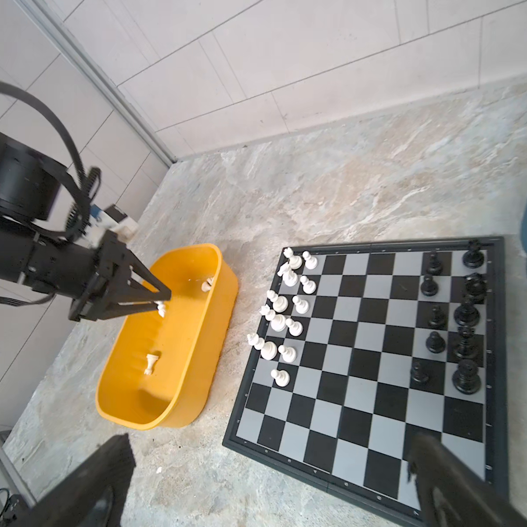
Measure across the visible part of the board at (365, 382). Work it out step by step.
True size: about 25.5 cm
Opposite edges: (240, 385), (505, 380)
Size in the image = sqrt((505 - 240)^2 + (385 - 380)^2) = 265 px
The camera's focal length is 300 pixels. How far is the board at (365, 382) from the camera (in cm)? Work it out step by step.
Depth = focal length * true size / size in the image = 300 * 25.5 / 265 = 28.9 cm
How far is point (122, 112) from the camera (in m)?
0.75
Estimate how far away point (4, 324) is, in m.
0.62
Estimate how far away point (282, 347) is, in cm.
32.5
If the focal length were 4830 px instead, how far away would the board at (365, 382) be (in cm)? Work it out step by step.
Depth = focal length * true size / size in the image = 4830 * 25.5 / 265 = 464.8 cm
